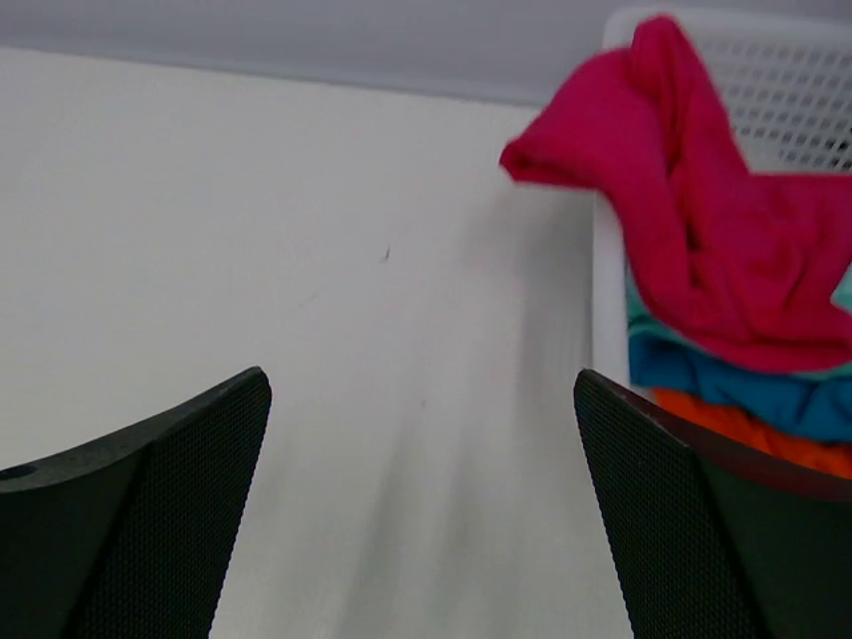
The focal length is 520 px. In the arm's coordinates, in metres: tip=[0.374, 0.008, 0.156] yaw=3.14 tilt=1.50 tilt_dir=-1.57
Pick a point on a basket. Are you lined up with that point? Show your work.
Basket: pixel (779, 69)
Where the gripper would land if lowered straight down: (428, 521)
Offset right in the image: about 0.251 m
Offset up in the image: about 0.285 m
Image right, in the arm's axes = (cos(yaw), sin(yaw)) = (cos(3.14), sin(3.14)) = (-1.000, 0.002)
Image up, in the arm's axes = (-sin(yaw), cos(yaw)) = (-0.002, -1.000)
Move = offset right * image right + offset up * image up = 0.251 * (-1.000, 0.002) + 0.285 * (-0.002, -1.000) = (-0.252, -0.284) m
New position = tip + move = (0.374, 0.008) + (-0.252, -0.284) = (0.122, -0.276) m
Length of the move = sqrt((-0.252)^2 + (-0.284)^2) = 0.380 m
Lined up (within 0.02 m)? 0.380 >= 0.02, so no
